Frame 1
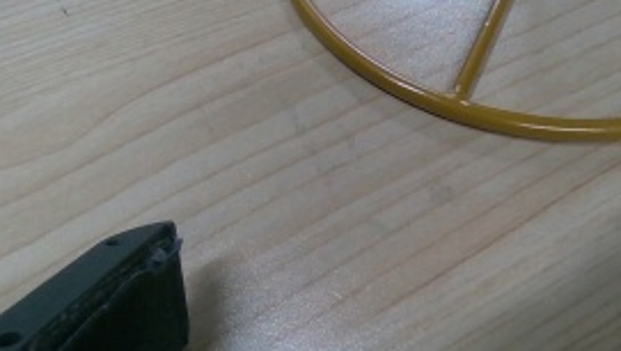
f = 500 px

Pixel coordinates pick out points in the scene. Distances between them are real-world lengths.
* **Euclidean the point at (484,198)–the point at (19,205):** 4.9 inches
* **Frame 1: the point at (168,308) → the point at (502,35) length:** 5.0 inches
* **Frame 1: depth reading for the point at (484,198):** 5.0 inches
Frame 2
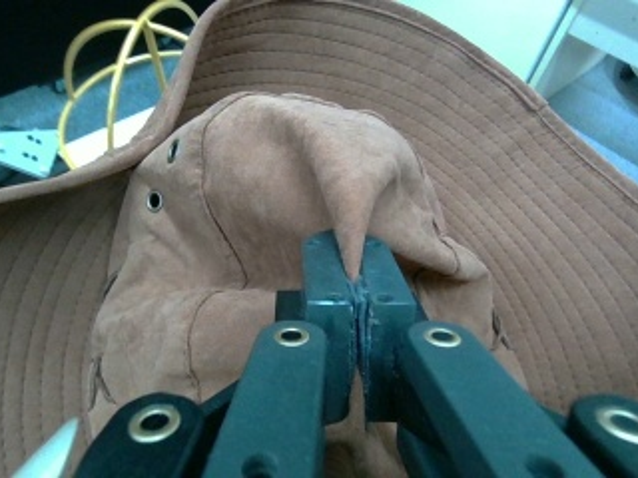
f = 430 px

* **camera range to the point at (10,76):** 47.5 inches
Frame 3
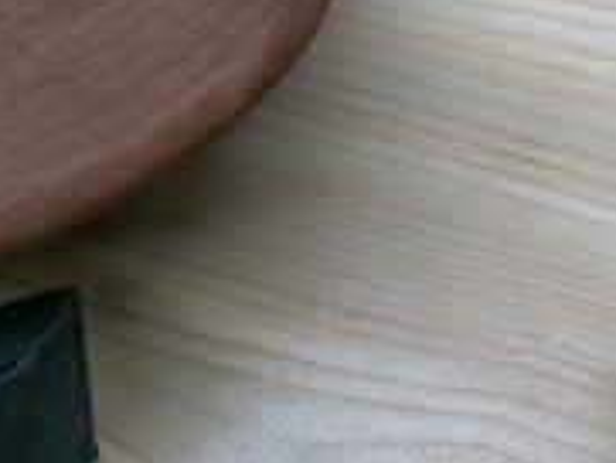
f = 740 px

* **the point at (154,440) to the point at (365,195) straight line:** 2.5 inches
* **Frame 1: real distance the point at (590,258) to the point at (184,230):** 4.1 inches
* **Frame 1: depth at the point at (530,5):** 6.3 inches
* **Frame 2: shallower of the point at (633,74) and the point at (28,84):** The point at (28,84)
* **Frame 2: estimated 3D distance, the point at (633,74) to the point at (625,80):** 1.7 inches
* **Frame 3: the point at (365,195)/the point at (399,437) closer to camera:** The point at (399,437)
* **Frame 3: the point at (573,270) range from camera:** 5.5 inches
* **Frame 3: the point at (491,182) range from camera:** 6.0 inches
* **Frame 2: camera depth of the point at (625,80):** 68.9 inches
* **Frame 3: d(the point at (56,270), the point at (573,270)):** 4.1 inches
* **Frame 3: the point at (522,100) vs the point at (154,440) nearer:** The point at (154,440)
